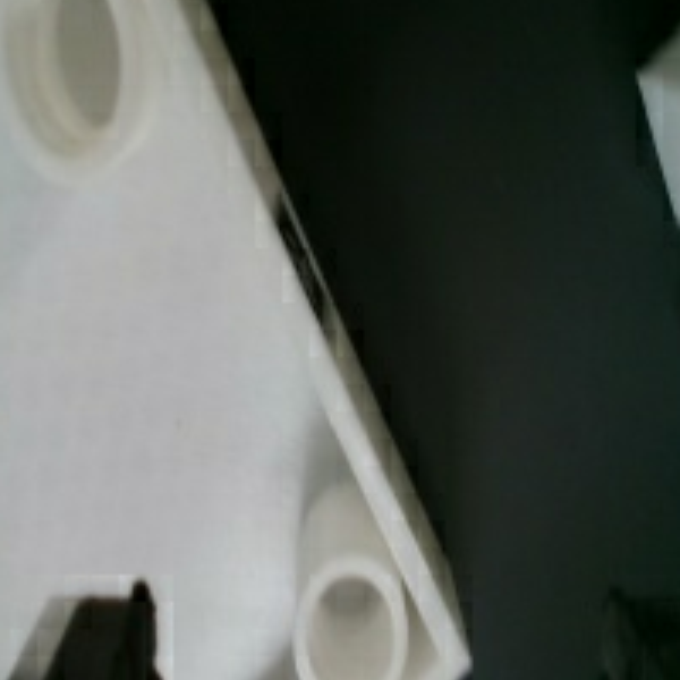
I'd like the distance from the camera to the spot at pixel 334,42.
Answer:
Roughly 15.1 centimetres
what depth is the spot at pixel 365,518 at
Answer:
Roughly 16.0 centimetres
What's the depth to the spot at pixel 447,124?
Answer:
Roughly 15.6 centimetres
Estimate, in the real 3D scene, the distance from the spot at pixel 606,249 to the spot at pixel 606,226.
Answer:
Roughly 0.4 centimetres
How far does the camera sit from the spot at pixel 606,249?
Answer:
Roughly 16.5 centimetres
